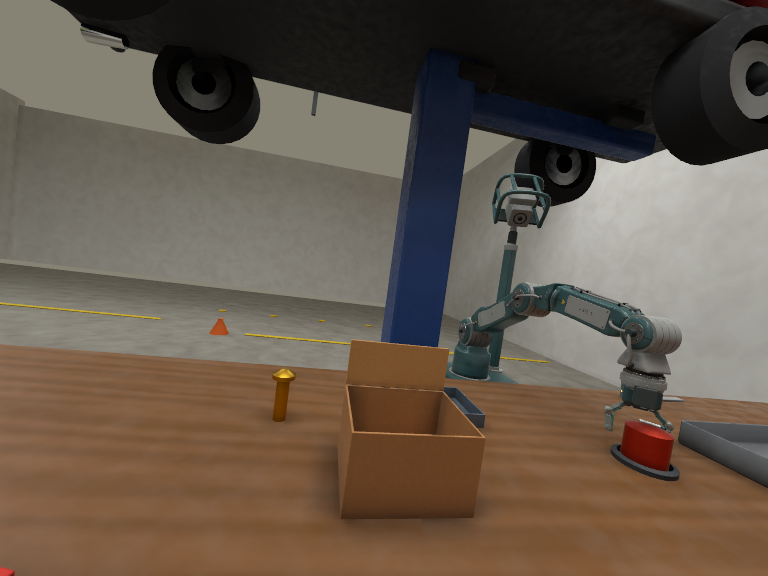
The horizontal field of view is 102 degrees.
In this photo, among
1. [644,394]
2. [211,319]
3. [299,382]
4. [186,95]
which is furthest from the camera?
[211,319]

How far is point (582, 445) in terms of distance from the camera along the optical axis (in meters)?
0.596

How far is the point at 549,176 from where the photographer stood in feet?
8.798

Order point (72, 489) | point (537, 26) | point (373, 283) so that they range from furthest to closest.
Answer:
1. point (373, 283)
2. point (537, 26)
3. point (72, 489)

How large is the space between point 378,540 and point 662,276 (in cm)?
537.7

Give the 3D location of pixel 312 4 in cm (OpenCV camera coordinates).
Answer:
(-37.7, -149.4, 163.0)

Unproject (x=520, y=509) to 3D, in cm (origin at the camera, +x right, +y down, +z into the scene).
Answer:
(17.5, 28.5, 39.7)

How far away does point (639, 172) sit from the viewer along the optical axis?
15.293 ft

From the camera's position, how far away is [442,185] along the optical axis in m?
1.888

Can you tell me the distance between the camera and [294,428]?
517 mm

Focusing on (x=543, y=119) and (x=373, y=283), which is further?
(x=373, y=283)

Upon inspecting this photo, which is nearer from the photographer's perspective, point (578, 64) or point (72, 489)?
point (72, 489)

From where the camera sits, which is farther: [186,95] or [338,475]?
[186,95]

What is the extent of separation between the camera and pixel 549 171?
2.676 meters

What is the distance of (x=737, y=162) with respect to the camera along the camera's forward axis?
3.517 metres

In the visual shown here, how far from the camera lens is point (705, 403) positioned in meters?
1.000

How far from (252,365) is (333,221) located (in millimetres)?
11554

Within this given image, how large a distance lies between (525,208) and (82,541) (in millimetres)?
1405

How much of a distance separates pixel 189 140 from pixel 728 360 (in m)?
14.275

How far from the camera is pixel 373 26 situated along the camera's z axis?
1721mm

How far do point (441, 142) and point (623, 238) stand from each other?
14.594 feet

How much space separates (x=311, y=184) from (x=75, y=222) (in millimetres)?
7960

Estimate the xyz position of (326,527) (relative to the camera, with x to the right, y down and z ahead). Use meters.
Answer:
(-0.061, 0.256, 0.330)
